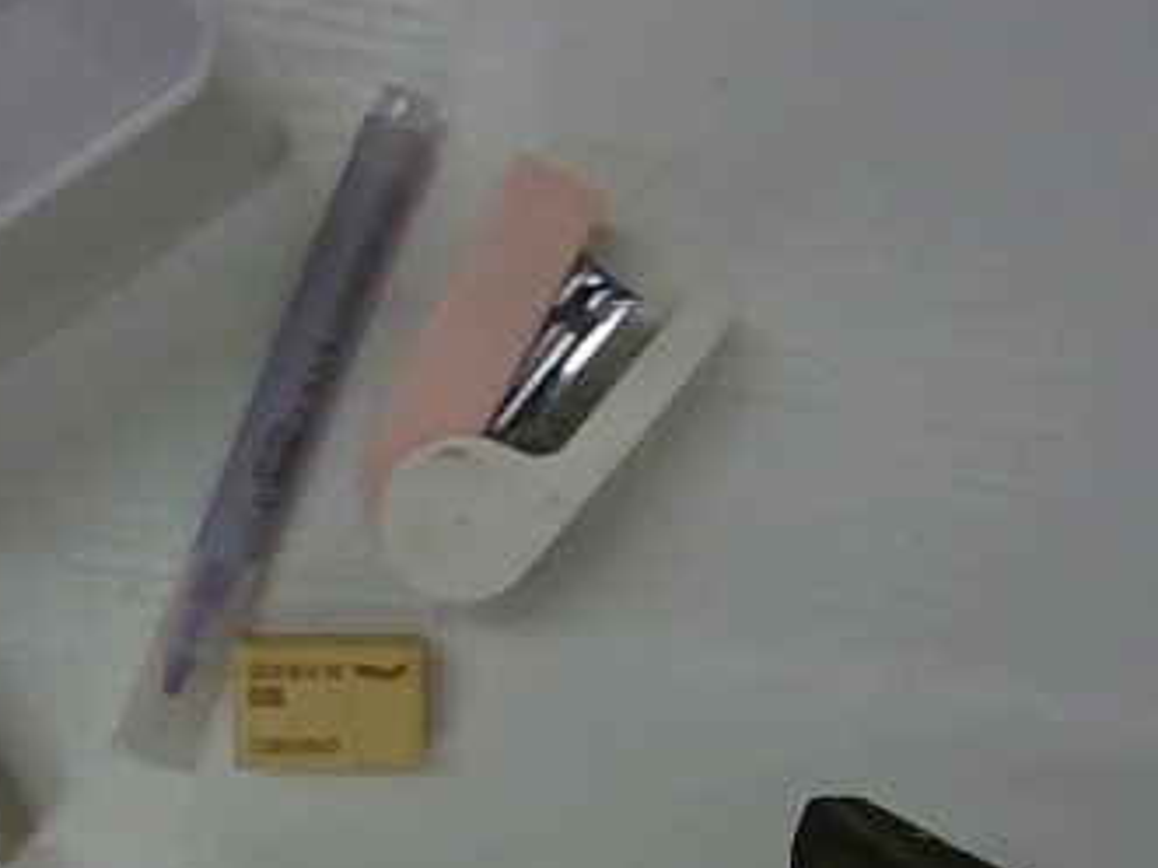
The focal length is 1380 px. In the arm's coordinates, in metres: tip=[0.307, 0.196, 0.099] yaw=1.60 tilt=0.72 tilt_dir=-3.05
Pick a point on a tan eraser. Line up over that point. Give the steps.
Tan eraser: pixel (327, 705)
Spot straight below the gripper: (413, 688)
Error right in the image: about -0.014 m
Error up in the image: about -0.003 m
Image right, in the arm's axes = (cos(yaw), sin(yaw)) = (cos(1.60), sin(1.60)) = (-0.029, 1.000)
Image up, in the arm's axes = (-sin(yaw), cos(yaw)) = (-1.000, -0.029)
Move = error right * image right + error up * image up = -0.014 * (-0.029, 1.000) + (-0.003) * (-1.000, -0.029) = (0.003, -0.014) m
Goal = tip + move = (0.307, 0.196) + (0.003, -0.014) = (0.310, 0.182) m
Length of the move = sqrt(0.003^2 + (-0.014)^2) = 0.014 m
Lined up already (within 0.02 m)? 0.014 < 0.02, so yes
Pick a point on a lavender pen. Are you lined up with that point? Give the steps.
Lavender pen: pixel (397, 145)
Spot straight below the gripper: (413, 688)
Error right in the image: about -0.001 m
Error up in the image: about 0.088 m
Image right, in the arm's axes = (cos(yaw), sin(yaw)) = (cos(1.60), sin(1.60)) = (-0.029, 1.000)
Image up, in the arm's axes = (-sin(yaw), cos(yaw)) = (-1.000, -0.029)
Move = error right * image right + error up * image up = -0.001 * (-0.029, 1.000) + 0.088 * (-1.000, -0.029) = (-0.088, -0.004) m
Goal = tip + move = (0.307, 0.196) + (-0.088, -0.004) = (0.219, 0.192) m
Length of the move = sqrt((-0.088)^2 + (-0.004)^2) = 0.088 m
Lined up (within 0.02 m)? 0.088 >= 0.02, so no
